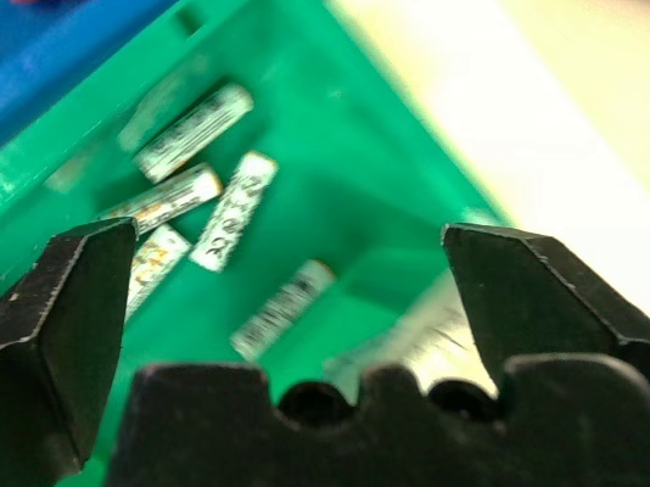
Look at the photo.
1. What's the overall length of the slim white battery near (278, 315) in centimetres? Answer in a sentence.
That's around 4.9 cm.
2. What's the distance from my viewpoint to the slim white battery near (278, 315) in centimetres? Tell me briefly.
Maybe 19.4 cm.
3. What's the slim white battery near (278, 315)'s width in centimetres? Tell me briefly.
Probably around 1.3 cm.
